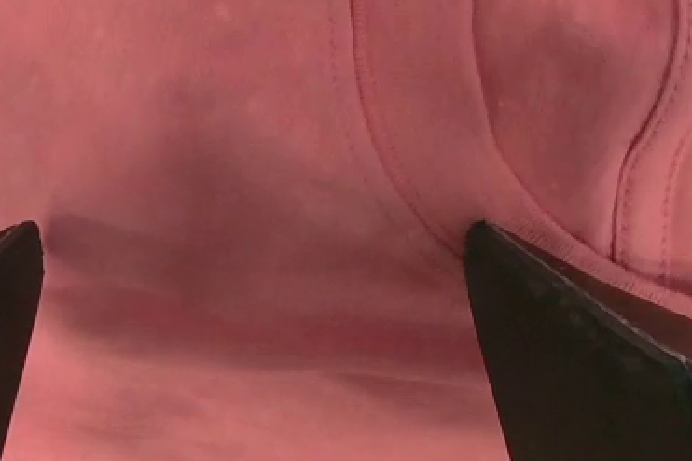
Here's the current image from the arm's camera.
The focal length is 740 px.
L/R offset to the collar near (394,69): 1.0 inches right.
range to the collar near (394,69): 5.4 inches.
